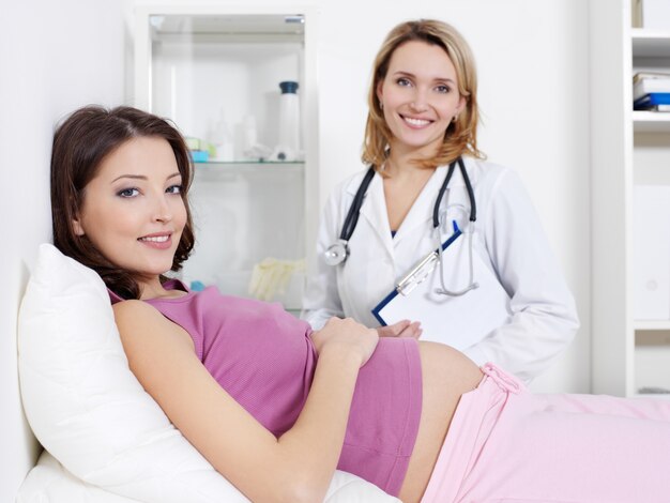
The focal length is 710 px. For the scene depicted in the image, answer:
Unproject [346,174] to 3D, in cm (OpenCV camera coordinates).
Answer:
(4, -27, 249)

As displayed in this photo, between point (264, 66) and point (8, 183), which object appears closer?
point (8, 183)

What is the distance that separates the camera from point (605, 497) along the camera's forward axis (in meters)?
1.08

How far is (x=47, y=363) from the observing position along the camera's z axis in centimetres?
89

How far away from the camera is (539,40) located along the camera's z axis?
2480 mm

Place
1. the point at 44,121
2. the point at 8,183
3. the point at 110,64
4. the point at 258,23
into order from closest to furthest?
the point at 8,183 < the point at 44,121 < the point at 110,64 < the point at 258,23

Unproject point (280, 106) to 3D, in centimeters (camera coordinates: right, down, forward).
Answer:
(-18, -48, 232)

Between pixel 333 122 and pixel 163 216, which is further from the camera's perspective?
pixel 333 122

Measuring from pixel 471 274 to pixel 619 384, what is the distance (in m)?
0.86

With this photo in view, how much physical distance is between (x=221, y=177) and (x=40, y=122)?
1313mm

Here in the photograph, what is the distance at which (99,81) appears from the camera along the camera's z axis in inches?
59.8

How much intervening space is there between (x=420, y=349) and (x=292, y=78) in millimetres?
1338

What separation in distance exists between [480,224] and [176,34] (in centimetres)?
123

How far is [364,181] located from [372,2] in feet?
2.98

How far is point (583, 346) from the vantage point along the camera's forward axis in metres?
2.49

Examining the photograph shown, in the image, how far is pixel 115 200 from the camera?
46.3 inches

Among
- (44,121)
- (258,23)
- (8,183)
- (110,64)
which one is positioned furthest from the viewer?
(258,23)

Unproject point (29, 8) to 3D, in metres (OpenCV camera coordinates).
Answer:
(-0.41, -0.33, 0.95)

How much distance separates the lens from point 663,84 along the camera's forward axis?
85.8 inches

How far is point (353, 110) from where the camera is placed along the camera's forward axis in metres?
2.48

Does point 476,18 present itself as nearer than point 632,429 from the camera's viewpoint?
No

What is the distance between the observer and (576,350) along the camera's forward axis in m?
2.49

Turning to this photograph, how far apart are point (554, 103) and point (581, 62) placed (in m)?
0.17
